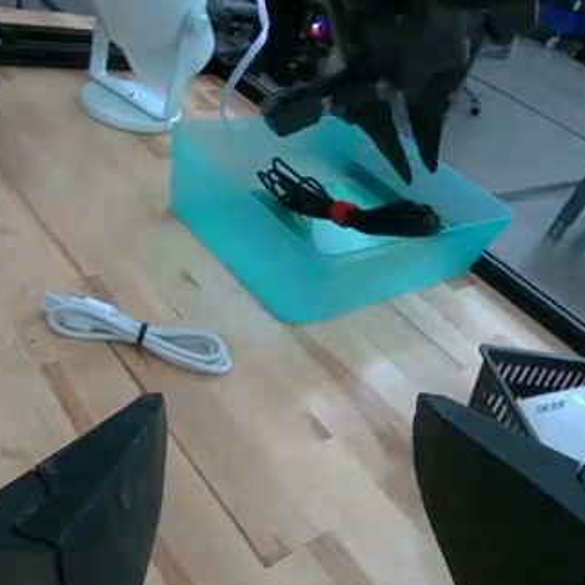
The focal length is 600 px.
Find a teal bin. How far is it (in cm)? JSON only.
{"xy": [318, 271], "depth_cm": 38.1}
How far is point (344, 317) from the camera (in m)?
0.44
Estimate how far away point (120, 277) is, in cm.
40.4
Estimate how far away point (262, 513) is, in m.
0.29
